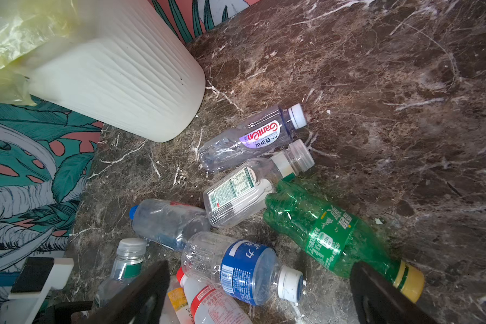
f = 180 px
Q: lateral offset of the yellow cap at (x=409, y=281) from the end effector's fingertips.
right by 13.3 cm
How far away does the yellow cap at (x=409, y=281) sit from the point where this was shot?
15.8 cm
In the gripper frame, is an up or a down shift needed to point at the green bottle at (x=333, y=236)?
down
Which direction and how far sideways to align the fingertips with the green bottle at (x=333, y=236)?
right by 7.5 cm
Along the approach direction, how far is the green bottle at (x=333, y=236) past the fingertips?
6.8 cm
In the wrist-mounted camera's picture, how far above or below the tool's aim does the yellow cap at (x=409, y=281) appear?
down by 6.7 cm
